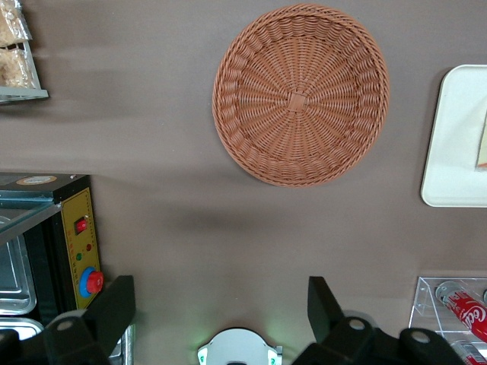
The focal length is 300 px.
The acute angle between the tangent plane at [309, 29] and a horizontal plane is 60°.
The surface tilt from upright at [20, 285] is 80°.
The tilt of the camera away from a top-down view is 16°.
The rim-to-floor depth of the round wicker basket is 1.8 in.
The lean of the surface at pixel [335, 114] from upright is 88°.
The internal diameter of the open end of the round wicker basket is 10.9 in.
